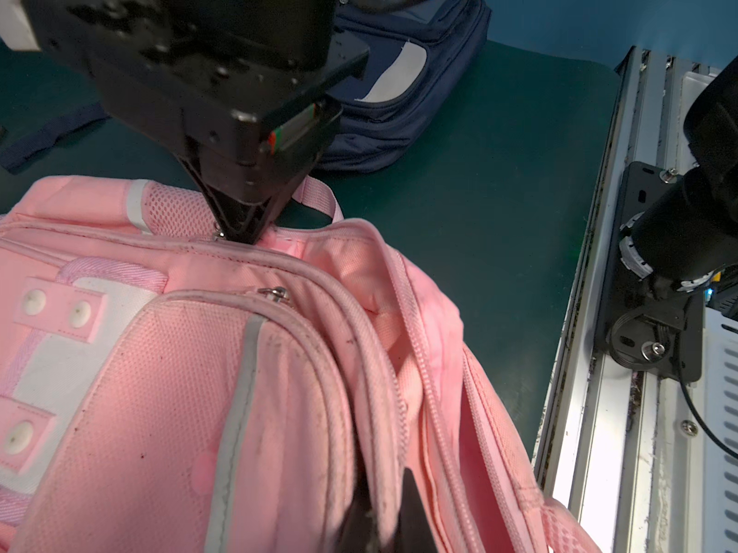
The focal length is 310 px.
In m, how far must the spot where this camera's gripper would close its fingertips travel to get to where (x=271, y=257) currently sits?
0.102

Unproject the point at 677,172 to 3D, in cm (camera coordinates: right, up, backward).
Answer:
(29.3, 9.2, -27.8)

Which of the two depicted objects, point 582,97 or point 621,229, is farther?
point 582,97

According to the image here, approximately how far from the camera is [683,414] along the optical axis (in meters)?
0.196

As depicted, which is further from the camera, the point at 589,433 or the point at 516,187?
the point at 516,187

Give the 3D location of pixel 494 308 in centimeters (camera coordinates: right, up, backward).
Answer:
(9.7, -2.4, -23.3)

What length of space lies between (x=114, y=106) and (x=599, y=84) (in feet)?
1.454

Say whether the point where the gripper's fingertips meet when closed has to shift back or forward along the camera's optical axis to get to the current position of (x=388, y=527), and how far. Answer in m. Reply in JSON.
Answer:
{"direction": "back", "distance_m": 0.025}

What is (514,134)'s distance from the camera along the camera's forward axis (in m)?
0.307

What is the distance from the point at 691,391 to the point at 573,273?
4.18 inches

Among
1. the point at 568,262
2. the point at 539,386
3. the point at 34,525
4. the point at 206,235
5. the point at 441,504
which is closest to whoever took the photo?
the point at 441,504

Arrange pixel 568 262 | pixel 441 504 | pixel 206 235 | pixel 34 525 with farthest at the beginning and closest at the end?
pixel 568 262 > pixel 206 235 > pixel 34 525 > pixel 441 504

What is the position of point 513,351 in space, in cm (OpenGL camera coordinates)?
(10.6, -5.2, -22.0)

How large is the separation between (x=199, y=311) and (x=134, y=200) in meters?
0.077

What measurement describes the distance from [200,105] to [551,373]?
0.242 m

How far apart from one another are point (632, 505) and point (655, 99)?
373mm

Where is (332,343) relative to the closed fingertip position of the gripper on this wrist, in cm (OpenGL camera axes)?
(-1.9, 2.9, -2.4)

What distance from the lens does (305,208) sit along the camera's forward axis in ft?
0.893

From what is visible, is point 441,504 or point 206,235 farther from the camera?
point 206,235

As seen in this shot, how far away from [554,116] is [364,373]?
0.351 m

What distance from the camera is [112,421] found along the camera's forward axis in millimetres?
141

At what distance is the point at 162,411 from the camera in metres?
0.139

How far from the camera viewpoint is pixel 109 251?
179 millimetres

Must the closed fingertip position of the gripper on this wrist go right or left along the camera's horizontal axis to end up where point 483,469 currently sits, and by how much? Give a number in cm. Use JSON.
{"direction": "right", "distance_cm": 4.6}

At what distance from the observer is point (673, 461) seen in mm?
185

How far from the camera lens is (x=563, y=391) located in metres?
0.207

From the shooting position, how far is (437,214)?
26.7 cm
